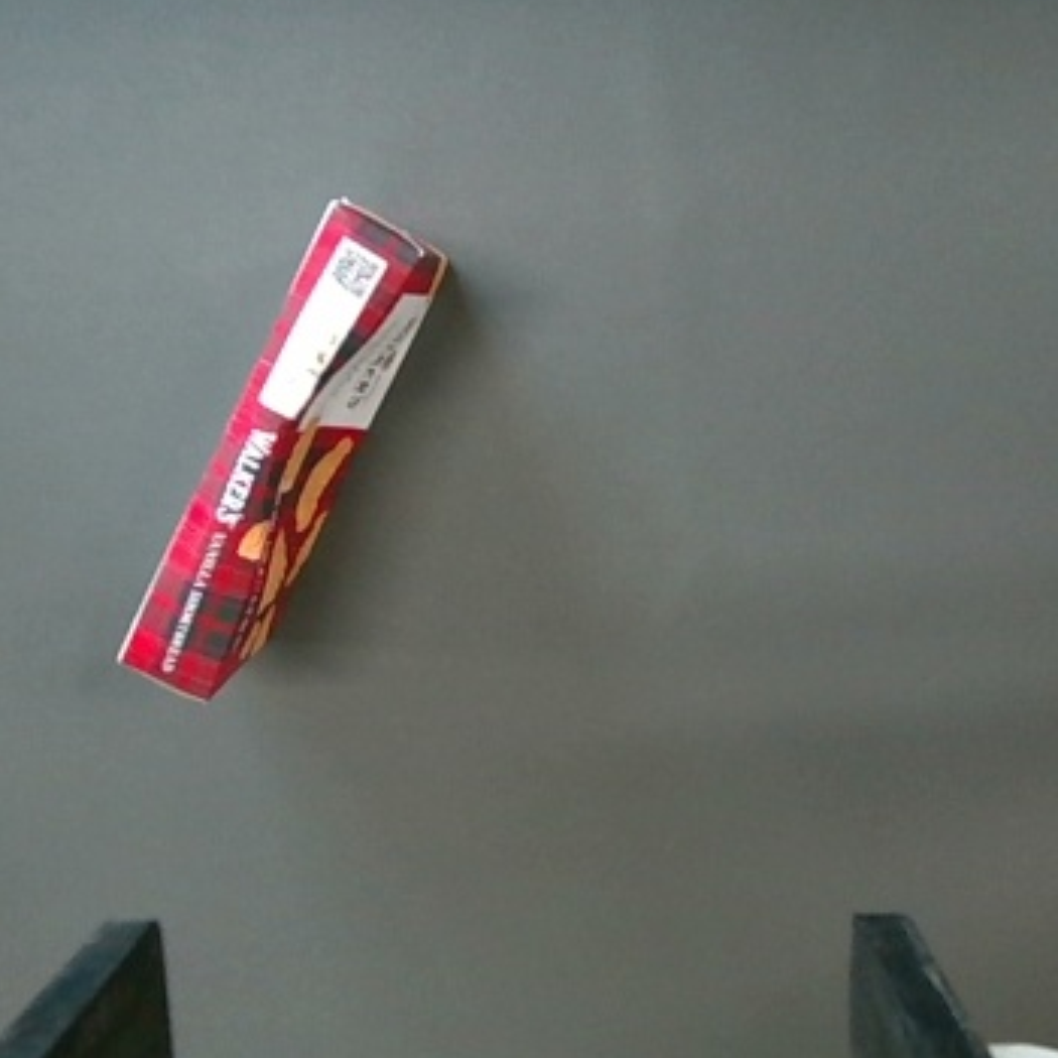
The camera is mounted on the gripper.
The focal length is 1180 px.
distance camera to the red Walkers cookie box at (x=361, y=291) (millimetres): 448
